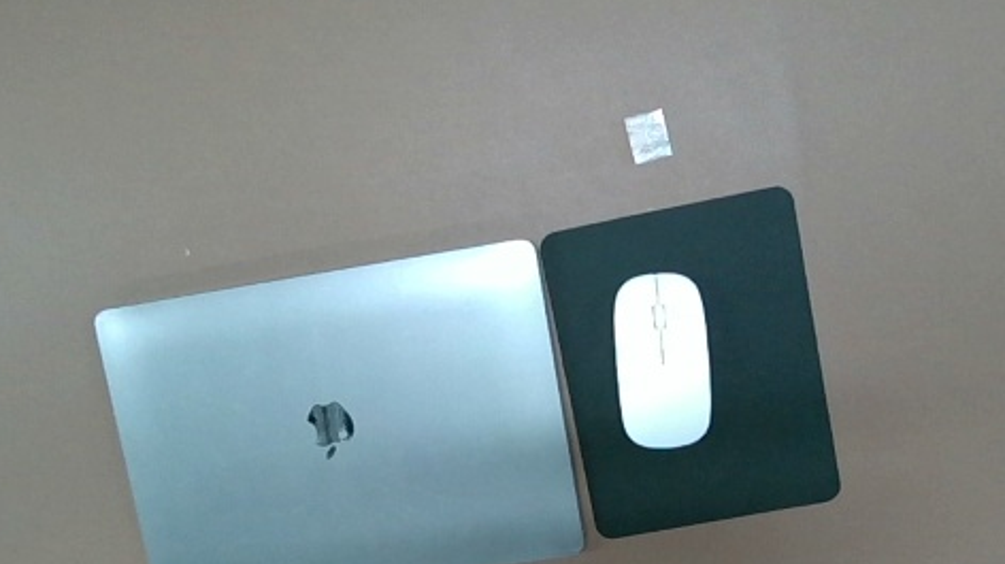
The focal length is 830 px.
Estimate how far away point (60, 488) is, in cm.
58.4
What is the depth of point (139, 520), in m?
0.571
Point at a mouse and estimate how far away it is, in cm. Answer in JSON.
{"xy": [661, 311], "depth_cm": 53.4}
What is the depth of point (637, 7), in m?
0.512
